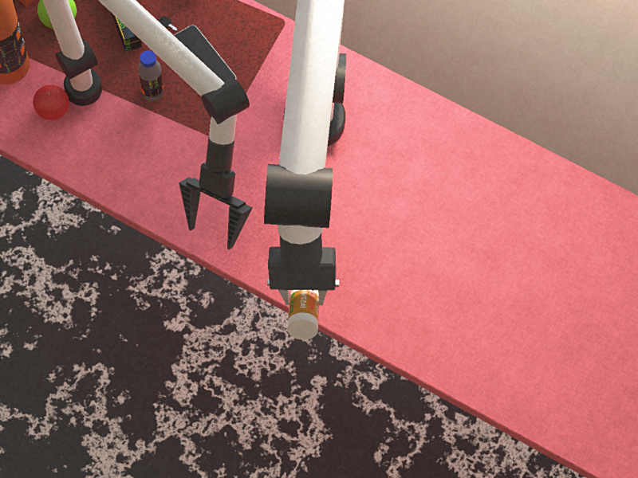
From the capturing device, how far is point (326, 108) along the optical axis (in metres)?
2.110

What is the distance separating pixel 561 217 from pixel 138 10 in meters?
0.917

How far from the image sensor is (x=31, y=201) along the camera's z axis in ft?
11.349

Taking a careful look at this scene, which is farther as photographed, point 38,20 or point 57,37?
point 38,20

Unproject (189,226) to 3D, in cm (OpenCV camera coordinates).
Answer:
(-22.9, -2.2, 242.7)

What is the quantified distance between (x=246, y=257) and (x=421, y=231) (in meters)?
0.338

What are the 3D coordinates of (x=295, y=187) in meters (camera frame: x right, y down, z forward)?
(-0.036, -0.078, 2.072)

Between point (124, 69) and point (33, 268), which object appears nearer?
point (124, 69)

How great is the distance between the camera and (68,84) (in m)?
2.687

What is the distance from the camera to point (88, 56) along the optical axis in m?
2.596

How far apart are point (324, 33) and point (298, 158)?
0.199m

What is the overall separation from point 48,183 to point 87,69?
91.8cm

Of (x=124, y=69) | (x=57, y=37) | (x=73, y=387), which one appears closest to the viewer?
(x=57, y=37)

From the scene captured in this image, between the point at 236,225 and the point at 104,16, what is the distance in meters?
0.681

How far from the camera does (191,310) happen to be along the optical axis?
3356mm

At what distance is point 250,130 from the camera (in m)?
2.702

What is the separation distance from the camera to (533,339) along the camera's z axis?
254.4 centimetres

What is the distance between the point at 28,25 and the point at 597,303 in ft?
4.135

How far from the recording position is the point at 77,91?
8.798 ft

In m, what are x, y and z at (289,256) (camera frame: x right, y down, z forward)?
(-0.046, 0.028, 2.172)

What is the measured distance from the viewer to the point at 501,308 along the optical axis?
8.421ft

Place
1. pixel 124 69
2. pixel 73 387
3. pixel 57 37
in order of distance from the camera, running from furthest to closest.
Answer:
1. pixel 73 387
2. pixel 124 69
3. pixel 57 37

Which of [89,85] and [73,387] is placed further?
[73,387]
